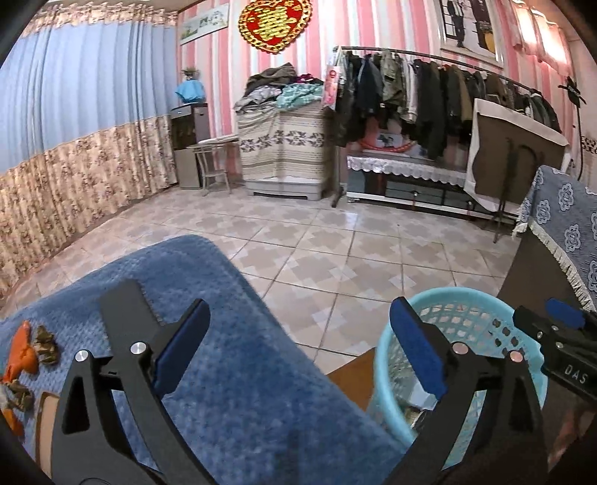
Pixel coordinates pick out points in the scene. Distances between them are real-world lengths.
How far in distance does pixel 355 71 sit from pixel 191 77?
6.469 feet

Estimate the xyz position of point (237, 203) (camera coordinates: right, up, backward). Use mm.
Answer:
(-543, 302, -1988)

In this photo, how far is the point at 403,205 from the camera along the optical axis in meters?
1.777

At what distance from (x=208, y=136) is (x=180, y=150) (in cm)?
38.1

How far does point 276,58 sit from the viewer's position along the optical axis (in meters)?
1.812

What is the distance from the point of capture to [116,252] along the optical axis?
51.30 inches

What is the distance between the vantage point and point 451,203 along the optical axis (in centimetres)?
161.4

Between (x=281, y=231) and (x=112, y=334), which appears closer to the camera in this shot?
(x=112, y=334)

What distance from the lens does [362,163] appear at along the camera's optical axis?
1.741 meters

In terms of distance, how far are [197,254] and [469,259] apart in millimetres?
1437

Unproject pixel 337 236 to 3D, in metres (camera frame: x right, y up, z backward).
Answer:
(0.239, 0.005, -1.420)

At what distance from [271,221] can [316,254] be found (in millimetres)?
532

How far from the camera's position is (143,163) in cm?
212.6

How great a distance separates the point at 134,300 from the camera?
0.243 m

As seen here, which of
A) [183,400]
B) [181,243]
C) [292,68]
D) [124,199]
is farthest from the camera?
[124,199]

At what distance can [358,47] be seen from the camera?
1371 mm

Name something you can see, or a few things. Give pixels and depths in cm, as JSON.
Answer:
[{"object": "blue-covered table", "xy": [231, 381], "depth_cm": 18.0}, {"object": "basket", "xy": [481, 299], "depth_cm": 24.8}]

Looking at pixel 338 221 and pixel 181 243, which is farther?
pixel 338 221
